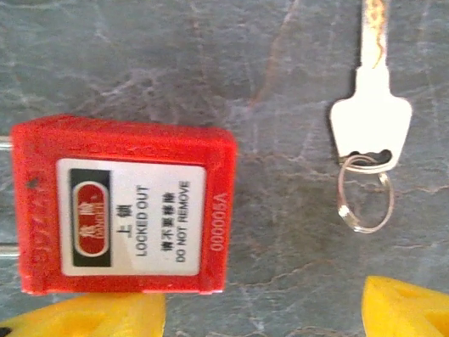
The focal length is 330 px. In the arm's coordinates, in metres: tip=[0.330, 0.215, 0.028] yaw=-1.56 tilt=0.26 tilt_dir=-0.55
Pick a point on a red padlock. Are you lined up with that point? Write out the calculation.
Red padlock: pixel (124, 217)
Going straight down, the gripper lands at: (259, 271)
Gap right in the picture ≈ -0.032 m
Gap up in the picture ≈ 0.028 m
Picture right, in the arm's axes = (cos(yaw), sin(yaw)) = (cos(-1.56), sin(-1.56)) = (0.011, -1.000)
Picture up, in the arm's axes = (-sin(yaw), cos(yaw)) = (1.000, 0.011)
Move = gap right × picture right + gap up × picture up = -0.032 × (0.011, -1.000) + 0.028 × (1.000, 0.011) = (0.028, 0.032) m
Target = tip + move = (0.330, 0.215) + (0.028, 0.032) = (0.358, 0.247) m
Distance to move = √(0.028² + 0.032²) = 0.043 m
Lined up (within 0.02 m)? 0.043 ≥ 0.02, so no
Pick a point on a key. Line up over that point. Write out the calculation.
Key: pixel (372, 111)
Going straight down, the gripper lands at: (259, 271)
Gap right in the picture ≈ 0.033 m
Gap up in the picture ≈ 0.049 m
Picture right, in the arm's axes = (cos(yaw), sin(yaw)) = (cos(-1.56), sin(-1.56)) = (0.011, -1.000)
Picture up, in the arm's axes = (-sin(yaw), cos(yaw)) = (1.000, 0.011)
Move = gap right × picture right + gap up × picture up = 0.033 × (0.011, -1.000) + 0.049 × (1.000, 0.011) = (0.049, -0.032) m
Target = tip + move = (0.330, 0.215) + (0.049, -0.032) = (0.379, 0.183) m
Distance to move = √(0.049² + (-0.032)²) = 0.059 m
Lined up already (within 0.02 m)? 0.059 ≥ 0.02, so no
